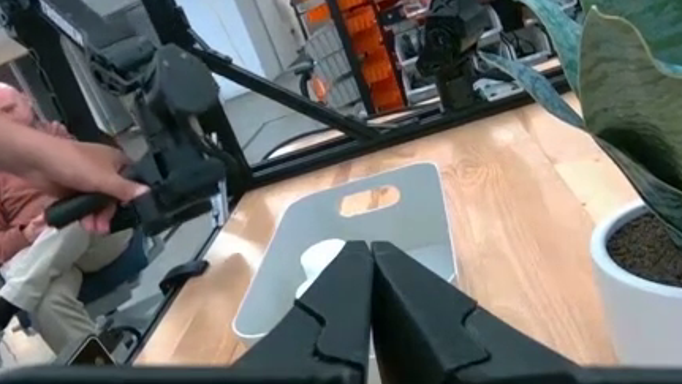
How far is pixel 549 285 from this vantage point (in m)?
0.383

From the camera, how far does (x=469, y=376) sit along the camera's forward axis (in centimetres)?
5.6

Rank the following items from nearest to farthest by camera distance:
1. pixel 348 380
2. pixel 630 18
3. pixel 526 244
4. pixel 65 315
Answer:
1. pixel 348 380
2. pixel 630 18
3. pixel 526 244
4. pixel 65 315

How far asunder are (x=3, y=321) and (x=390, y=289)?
1.789 metres

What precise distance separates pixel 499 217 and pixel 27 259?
1536mm

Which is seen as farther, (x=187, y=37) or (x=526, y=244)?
(x=187, y=37)

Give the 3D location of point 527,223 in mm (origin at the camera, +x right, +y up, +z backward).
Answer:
(165, -28, -462)

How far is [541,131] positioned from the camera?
62.4 centimetres

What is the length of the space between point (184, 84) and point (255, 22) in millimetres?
4591

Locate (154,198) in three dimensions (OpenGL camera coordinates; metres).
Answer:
(-0.163, -0.005, -0.438)

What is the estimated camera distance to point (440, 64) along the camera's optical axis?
711 millimetres

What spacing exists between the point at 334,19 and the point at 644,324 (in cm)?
268.3

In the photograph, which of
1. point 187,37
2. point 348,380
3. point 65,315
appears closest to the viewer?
point 348,380

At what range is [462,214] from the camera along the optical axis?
0.514 m

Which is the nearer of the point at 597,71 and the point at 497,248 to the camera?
the point at 597,71

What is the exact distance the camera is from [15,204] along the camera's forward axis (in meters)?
1.829

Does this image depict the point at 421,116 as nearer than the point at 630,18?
No

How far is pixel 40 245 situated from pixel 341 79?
1841 mm

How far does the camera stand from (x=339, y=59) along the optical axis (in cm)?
286.4

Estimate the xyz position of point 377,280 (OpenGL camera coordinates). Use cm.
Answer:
(0.6, -1.5, -8.8)

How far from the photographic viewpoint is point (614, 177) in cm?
48.1

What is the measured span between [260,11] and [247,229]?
14.500 feet

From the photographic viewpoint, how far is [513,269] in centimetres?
41.4
